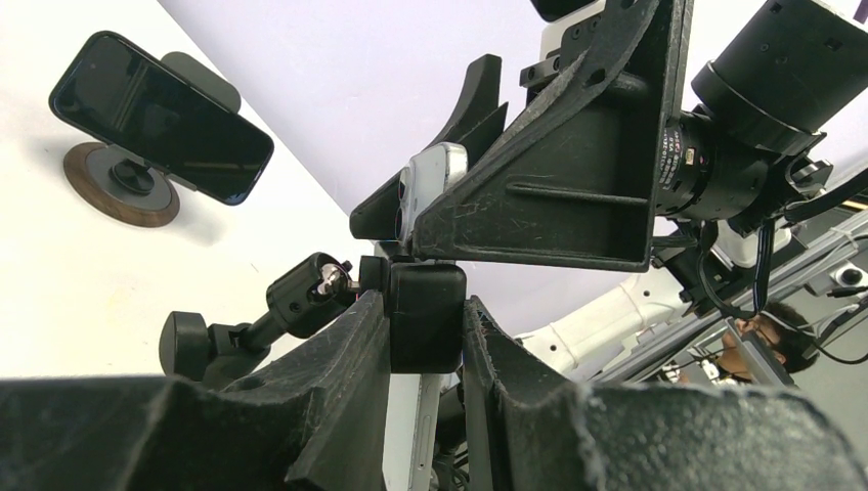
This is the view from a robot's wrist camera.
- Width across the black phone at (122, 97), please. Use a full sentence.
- A grasp on the black phone at (122, 97) requires a jaw opening of about 7.0 cm.
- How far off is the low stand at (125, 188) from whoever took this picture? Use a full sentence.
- The z-distance from the camera to the low stand at (125, 188) is 38.1 cm.
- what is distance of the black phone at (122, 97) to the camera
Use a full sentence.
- The depth of the black phone at (122, 97) is 32.8 cm.
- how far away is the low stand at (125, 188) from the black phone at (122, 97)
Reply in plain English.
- Straight-line distance, the black phone at (122, 97) to the low stand at (125, 188): 8.8 cm.
